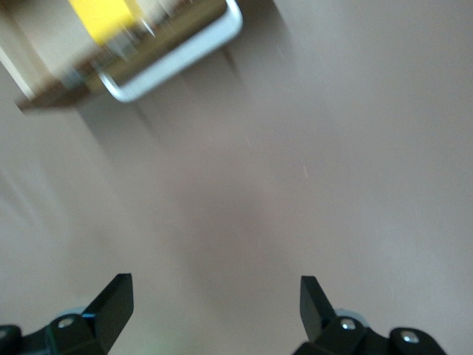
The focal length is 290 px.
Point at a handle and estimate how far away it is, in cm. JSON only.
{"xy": [225, 27], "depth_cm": 29.9}
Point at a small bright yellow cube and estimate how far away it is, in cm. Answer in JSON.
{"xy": [104, 18], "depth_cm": 28.5}
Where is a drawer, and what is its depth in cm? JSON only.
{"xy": [49, 55], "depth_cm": 34.3}
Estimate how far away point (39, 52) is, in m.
0.344
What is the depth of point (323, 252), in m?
0.494
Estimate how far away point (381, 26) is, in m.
0.409
